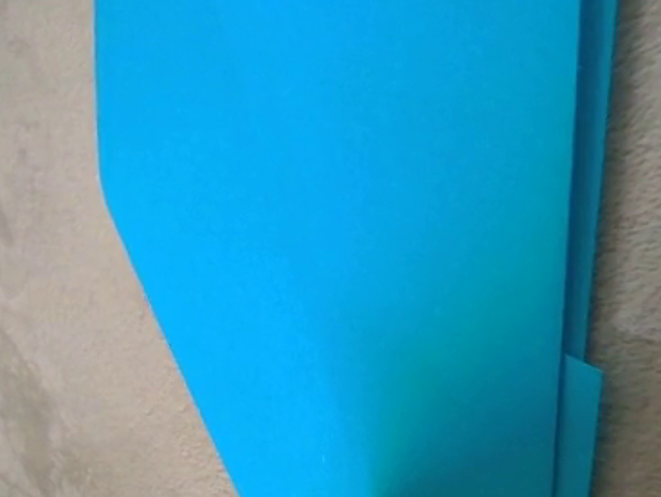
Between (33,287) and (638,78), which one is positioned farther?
(33,287)

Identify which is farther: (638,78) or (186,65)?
(186,65)

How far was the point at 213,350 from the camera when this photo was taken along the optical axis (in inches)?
4.48

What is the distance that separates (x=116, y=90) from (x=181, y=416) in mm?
59

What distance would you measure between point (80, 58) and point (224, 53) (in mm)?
53

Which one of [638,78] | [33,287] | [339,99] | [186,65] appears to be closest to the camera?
[638,78]

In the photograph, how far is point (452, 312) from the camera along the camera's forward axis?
74 millimetres

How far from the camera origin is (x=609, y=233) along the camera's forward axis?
2.47 inches

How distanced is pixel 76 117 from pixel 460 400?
10.3 cm

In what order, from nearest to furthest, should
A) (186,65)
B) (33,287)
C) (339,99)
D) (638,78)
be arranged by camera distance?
(638,78) → (339,99) → (186,65) → (33,287)

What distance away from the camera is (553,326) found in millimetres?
65

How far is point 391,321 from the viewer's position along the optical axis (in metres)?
0.081

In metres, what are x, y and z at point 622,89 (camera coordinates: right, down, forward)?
(0.025, -0.014, 0.060)

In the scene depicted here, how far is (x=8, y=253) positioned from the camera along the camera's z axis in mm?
190

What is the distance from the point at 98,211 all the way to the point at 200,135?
0.047 m

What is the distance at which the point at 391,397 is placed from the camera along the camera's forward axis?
0.271ft

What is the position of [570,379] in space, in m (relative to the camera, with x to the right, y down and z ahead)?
(0.023, 0.012, 0.066)

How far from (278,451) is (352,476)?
1.6cm

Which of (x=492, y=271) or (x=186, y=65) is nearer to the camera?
(x=492, y=271)

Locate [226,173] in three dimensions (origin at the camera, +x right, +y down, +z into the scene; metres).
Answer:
(-0.015, -0.010, 0.103)

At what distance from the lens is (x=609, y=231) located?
0.063 metres

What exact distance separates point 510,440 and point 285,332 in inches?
1.46

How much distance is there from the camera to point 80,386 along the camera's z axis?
0.166 m
